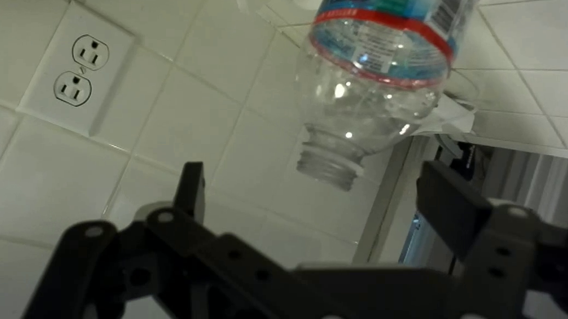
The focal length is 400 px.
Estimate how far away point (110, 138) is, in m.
0.41
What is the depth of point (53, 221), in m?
0.39
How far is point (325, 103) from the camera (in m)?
0.17
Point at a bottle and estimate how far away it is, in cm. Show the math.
Pixel: (383, 40)
Opposite edges: (316, 16), (449, 69)
Size in the image = √((449 − 316)² + (69 − 16)²) = 143 px
Real size ≈ 5.7 cm
Distance = focal length × real size / size in the image = 400 × 5.7 / 143 = 15.9 cm
